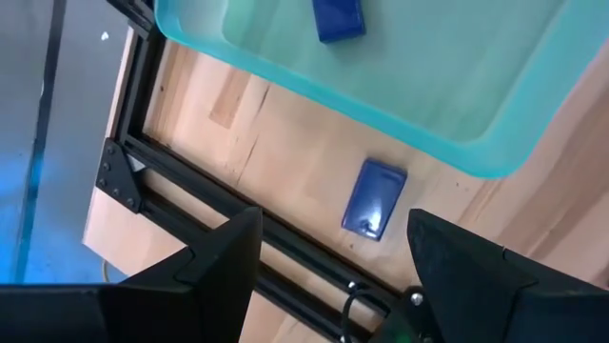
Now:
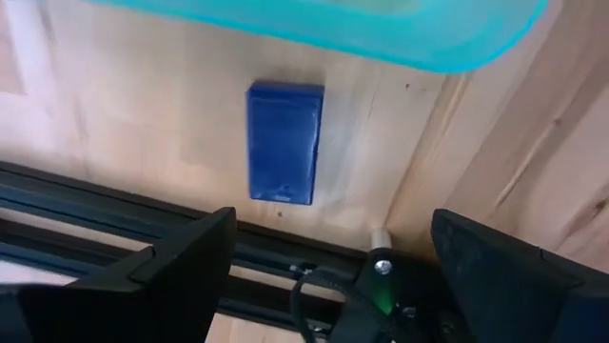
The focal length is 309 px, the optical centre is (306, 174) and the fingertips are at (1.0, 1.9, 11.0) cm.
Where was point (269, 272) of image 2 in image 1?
[332, 283]
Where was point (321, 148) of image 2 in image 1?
[394, 208]
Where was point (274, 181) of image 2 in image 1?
[361, 218]
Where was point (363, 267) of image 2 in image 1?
[400, 299]
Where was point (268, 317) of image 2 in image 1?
[319, 322]
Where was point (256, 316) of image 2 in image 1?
[310, 318]
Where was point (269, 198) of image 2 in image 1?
[353, 229]
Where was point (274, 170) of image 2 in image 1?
[364, 211]
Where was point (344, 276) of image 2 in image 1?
[383, 303]
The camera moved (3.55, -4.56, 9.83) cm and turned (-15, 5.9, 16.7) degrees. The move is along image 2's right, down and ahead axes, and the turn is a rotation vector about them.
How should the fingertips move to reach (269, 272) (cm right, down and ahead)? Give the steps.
In image 1: (332, 283)
Lens distortion: small
With the camera's turn undone = (332, 283) rotated by (15, -5.9, -16.7) degrees = (317, 192)
Shift in y = 192 - 272 = -80 px
Pixels from centre = 192 - 174 = 18 px
Depth = (focal length * move down - pixels from centre * move ahead) / shift = (309 * (-4.56) - 18 * 9.83) / (-80) = (-1409.04 - 176.94) / (-80) = -1585.98 / (-80) = 19.8 cm
Right of the camera = (x - centre x) * depth / focal length = (269 - 306) * 19.8 / 309 = -2.4 cm
Down from the camera = (y - centre y) * depth / focal length = (272 - 174) * 19.8 / 309 = 6.3 cm
From the fingertips = (right, down, depth) - fingertips = (-2.4, 6.3, 19.8) - (1.0, 1.9, 11.0) = (-3.4, 4.4, 8.8) cm
Would closing now pinch that exact spot? no
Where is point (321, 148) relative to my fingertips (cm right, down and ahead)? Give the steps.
In image 1: (394, 208)
Lens distortion: small
With the camera's turn undone = (394, 208) rotated by (15, -5.9, -16.7) degrees = (356, 106)
Shift in y = 106 - 148 = -42 px
Pixels from centre = 106 - 174 = -68 px
Depth = (focal length * move down - pixels from centre * move ahead) / shift = (309 * (-4.56) - (-68) * 9.83) / (-42) = (-1409.04 - (-668.44)) / (-42) = -740.6 / (-42) = 17.6 cm
Right of the camera = (x - centre x) * depth / focal length = (321 - 306) * 17.6 / 309 = 0.9 cm
Down from the camera = (y - centre y) * depth / focal length = (148 - 174) * 17.6 / 309 = -1.5 cm
From the fingertips = (right, down, depth) - fingertips = (0.9, -1.5, 17.6) - (1.0, 1.9, 11.0) = (-0.1, -3.4, 6.6) cm
Would closing now pinch that exact spot? no
